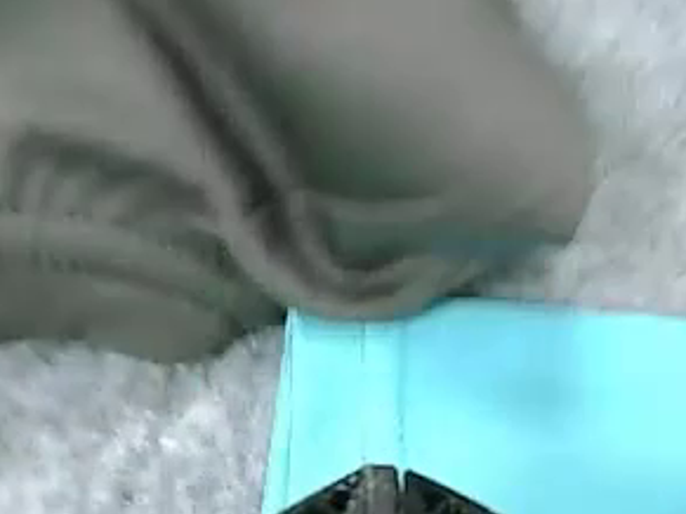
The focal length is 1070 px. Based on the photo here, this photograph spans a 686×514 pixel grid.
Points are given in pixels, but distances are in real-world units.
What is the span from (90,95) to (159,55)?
10mm

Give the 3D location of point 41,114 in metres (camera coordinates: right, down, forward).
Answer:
(-0.039, -0.019, 0.147)

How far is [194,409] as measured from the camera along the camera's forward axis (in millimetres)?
178

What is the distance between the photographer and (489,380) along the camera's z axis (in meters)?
0.17

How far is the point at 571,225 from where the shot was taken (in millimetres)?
141

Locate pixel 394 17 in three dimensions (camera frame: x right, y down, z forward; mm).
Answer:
(7, -30, 136)

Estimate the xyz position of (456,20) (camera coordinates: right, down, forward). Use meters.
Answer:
(0.014, -0.030, 0.137)

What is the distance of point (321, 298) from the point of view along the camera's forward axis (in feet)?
0.55

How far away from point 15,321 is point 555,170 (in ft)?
0.27

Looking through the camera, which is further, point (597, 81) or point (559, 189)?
point (597, 81)

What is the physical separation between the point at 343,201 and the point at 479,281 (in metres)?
0.04

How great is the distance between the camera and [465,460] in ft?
0.54

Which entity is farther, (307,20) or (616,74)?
(616,74)

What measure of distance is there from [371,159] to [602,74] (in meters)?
0.07

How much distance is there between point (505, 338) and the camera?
0.554 ft

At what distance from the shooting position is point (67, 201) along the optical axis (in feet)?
0.50

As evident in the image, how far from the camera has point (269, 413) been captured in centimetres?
17.8

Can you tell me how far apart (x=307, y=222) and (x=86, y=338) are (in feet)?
0.13

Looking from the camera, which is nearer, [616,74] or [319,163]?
[319,163]

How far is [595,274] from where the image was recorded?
183 mm

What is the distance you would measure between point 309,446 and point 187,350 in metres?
0.03
